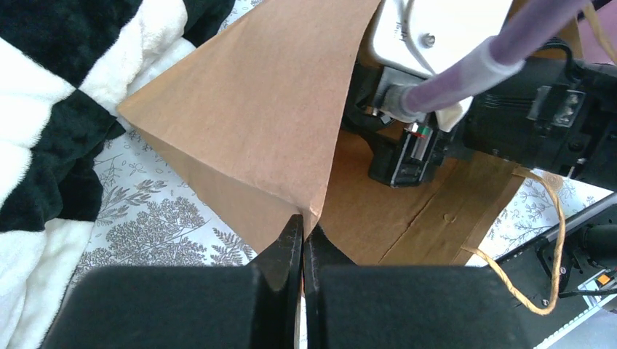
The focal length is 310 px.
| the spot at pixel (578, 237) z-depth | 48.2 centimetres. |
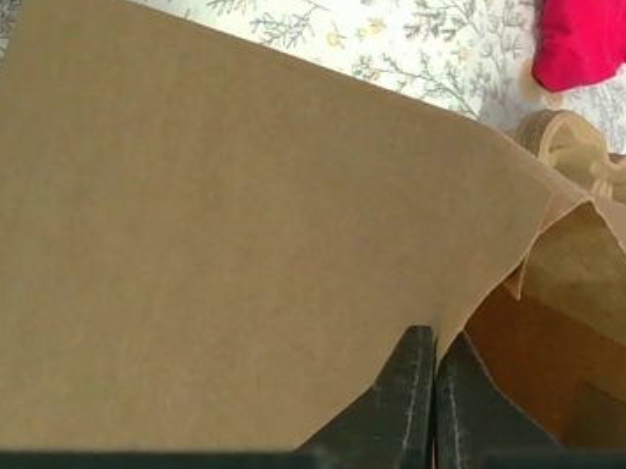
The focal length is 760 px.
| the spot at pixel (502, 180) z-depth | 12.9 centimetres. |
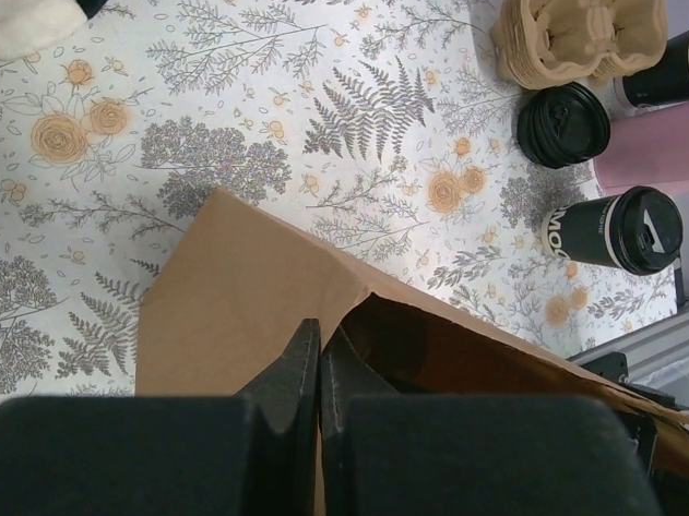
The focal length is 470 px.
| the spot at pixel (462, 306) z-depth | 52.8 centimetres. |
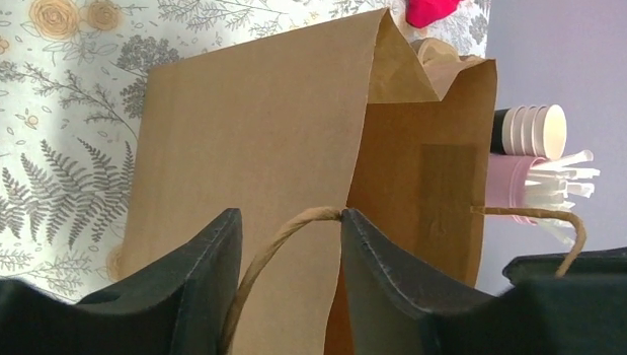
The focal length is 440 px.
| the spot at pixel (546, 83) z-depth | 83.1 centimetres. |
